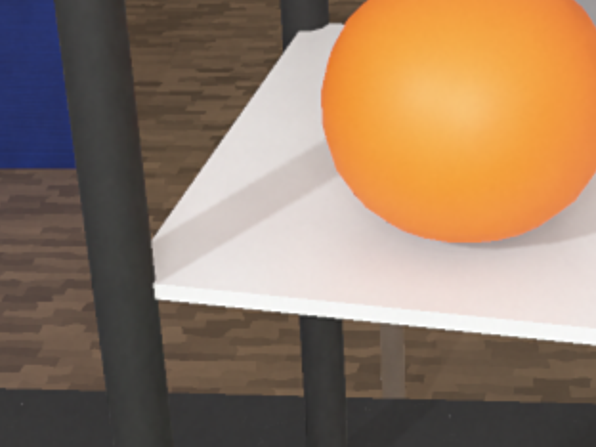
further back: point <549, 367> or point <211, 174> = point <549, 367>
further back: point <589, 35> or point <23, 10> = point <23, 10>
point <117, 12> distance to camera = 436 mm
depth reading for point <123, 128> = 450 mm
est. distance point <589, 35> to point <239, 253> = 119 mm
point <239, 253> z distance from camera = 492 mm
range point <117, 12> to point <23, 10> = 2154 mm
